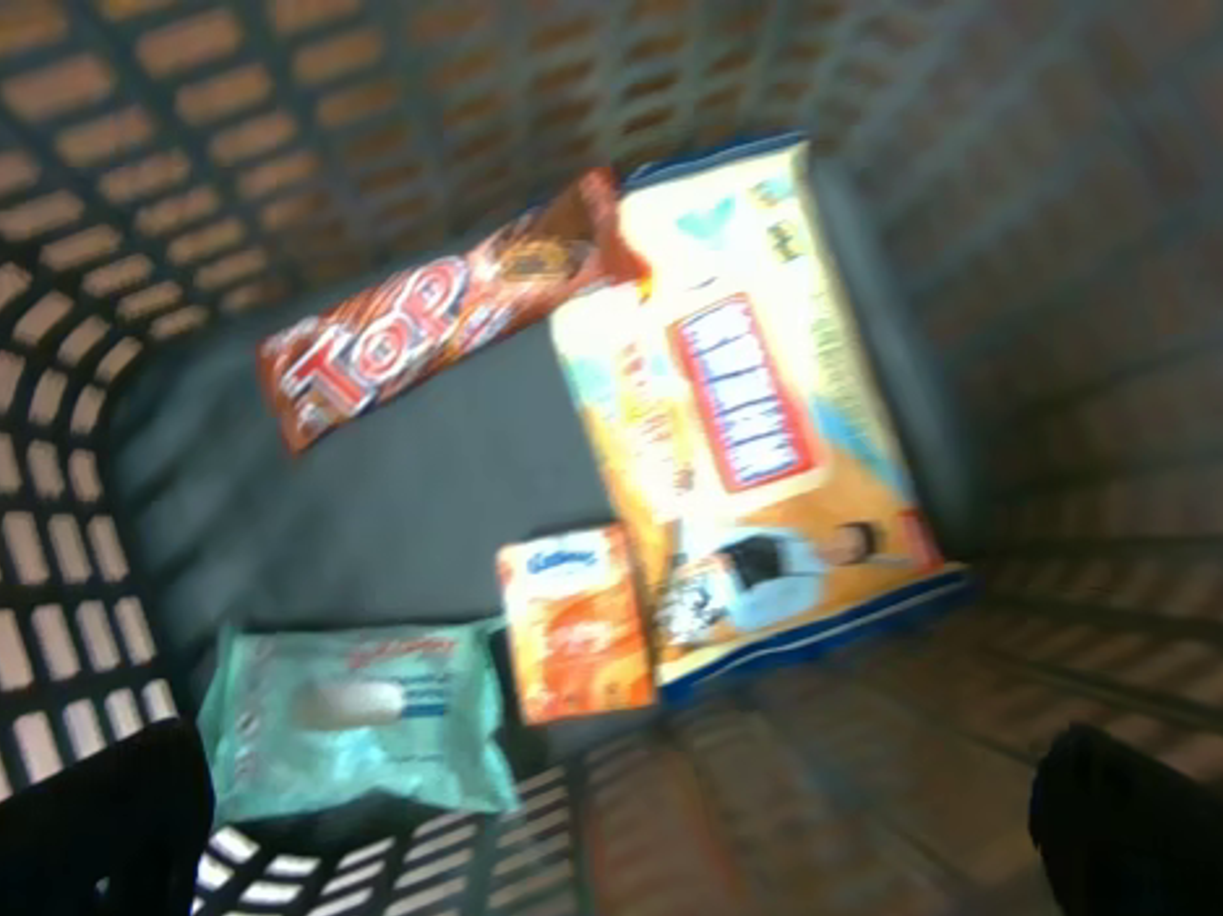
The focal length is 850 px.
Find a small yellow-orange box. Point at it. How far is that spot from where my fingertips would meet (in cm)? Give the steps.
Where the fingertips would meet: at (607, 771), depth ≈ 9.5 cm
Small yellow-orange box: at (567, 572), depth ≈ 34.7 cm
Forward = object depth - fingertip depth = 34.7 - 9.5 = 25.2 cm
Right of the fingertips ≈ -1.9 cm
Down from the fingertips ≈ 0.8 cm
Straight-line distance = √(forward² + right² + down²) = √(25.2² + (-1.9)² + 0.8²) = 25.3 cm
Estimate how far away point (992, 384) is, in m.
0.356
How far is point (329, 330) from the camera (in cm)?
37.3
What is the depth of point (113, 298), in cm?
32.4
